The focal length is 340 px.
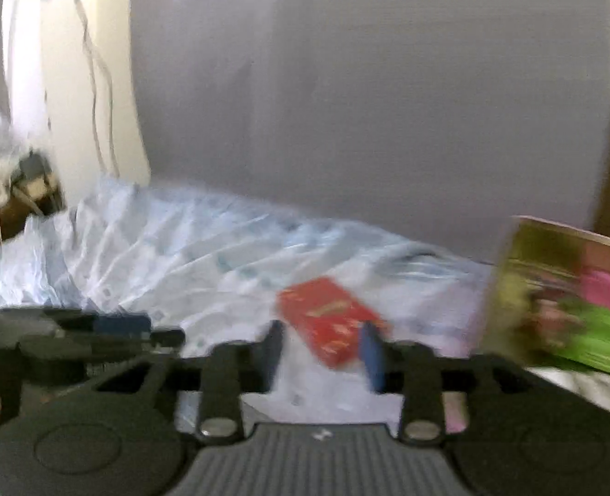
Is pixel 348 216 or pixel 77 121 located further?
pixel 77 121

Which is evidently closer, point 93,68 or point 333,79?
point 333,79

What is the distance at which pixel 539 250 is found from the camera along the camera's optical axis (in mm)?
348

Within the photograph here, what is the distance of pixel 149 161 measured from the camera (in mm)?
702

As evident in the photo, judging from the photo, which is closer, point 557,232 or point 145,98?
point 557,232

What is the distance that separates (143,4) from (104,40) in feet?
0.57

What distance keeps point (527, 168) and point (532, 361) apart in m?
0.23

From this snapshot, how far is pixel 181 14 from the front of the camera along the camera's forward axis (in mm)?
484

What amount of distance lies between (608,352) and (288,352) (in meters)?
0.28

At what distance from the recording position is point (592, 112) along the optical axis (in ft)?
0.87

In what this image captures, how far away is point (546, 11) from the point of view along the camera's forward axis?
0.24 m

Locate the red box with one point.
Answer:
(332,325)

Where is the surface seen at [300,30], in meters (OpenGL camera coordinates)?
(-0.010, 0.297, -0.406)

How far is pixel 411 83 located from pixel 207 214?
0.33 m

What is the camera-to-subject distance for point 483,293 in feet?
1.05

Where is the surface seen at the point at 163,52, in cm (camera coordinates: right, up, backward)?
(-27.3, 36.9, -54.4)

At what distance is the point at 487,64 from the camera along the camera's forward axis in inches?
12.31

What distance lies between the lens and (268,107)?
490mm
